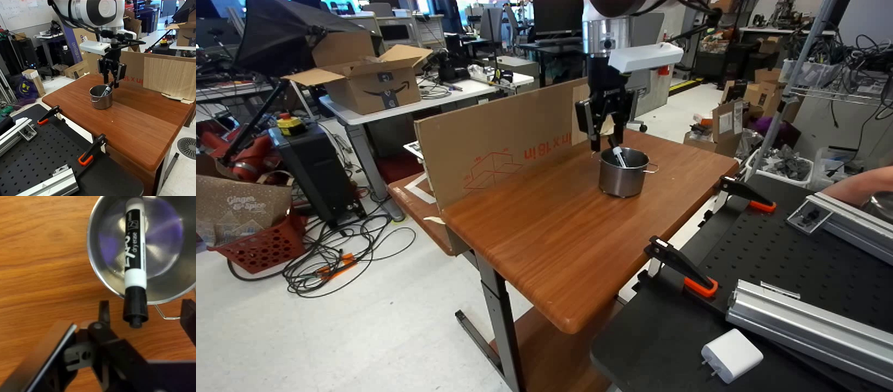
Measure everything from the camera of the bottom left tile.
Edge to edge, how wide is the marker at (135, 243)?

The marker at (135, 243): about 1.6 cm.

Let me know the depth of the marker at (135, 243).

Depth: 16.8 cm.

